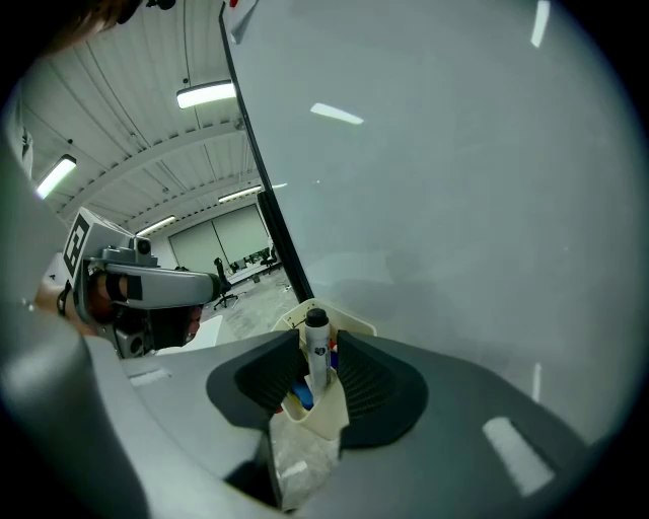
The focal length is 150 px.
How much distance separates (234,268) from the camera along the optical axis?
4.256 meters

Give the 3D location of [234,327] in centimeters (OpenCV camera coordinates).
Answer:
(-148.4, 118.0, 223.0)

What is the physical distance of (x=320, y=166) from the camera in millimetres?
108

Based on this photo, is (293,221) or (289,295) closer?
(293,221)

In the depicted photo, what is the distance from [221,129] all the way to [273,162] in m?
2.469

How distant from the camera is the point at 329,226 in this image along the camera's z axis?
0.132 m

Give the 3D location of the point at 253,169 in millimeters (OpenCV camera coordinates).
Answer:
(-1668, -2089, 3159)

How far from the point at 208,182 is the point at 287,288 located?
298.2 cm

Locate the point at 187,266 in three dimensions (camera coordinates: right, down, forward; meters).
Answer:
(-3.925, 0.243, 3.557)

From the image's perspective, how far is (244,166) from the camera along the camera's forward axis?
288.8 cm

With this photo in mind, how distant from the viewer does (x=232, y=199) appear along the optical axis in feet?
11.506

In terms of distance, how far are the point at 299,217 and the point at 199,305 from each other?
0.135m

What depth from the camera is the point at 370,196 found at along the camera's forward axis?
8.8 centimetres

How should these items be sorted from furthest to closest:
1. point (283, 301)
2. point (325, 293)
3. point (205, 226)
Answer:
point (205, 226) > point (283, 301) > point (325, 293)

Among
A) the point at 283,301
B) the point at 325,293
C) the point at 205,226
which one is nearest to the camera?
the point at 325,293

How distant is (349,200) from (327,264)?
0.247 ft

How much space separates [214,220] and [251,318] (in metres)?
3.024

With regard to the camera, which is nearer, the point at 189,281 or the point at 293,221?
the point at 189,281

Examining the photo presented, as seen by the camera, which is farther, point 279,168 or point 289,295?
point 289,295

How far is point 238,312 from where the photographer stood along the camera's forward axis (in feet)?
8.739

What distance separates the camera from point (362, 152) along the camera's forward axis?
7.8cm

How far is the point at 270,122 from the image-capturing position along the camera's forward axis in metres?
0.129

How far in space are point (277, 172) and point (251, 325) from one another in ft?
8.469
